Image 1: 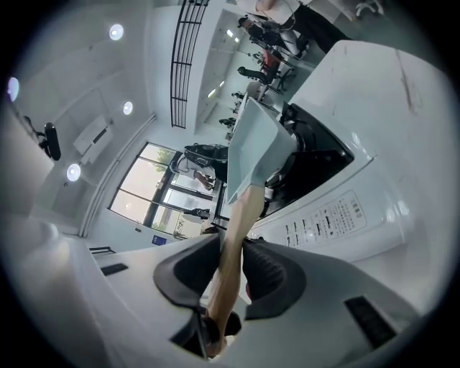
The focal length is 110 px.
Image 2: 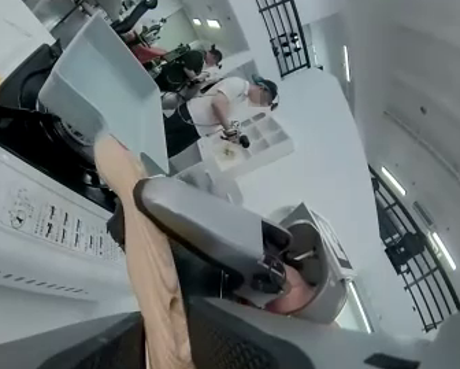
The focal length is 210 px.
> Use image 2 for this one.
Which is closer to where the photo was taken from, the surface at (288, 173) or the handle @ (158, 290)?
handle @ (158, 290)
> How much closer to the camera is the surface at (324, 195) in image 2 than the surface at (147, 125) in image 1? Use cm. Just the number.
170
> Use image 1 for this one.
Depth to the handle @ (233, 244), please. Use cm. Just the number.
9
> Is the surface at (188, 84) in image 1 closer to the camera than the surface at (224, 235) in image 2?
no
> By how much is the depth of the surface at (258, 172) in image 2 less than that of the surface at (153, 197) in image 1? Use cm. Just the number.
55
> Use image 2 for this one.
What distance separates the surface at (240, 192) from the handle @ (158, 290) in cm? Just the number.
289
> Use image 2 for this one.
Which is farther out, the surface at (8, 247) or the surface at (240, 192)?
surface at (240, 192)
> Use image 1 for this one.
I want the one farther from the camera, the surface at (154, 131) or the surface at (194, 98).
surface at (154, 131)
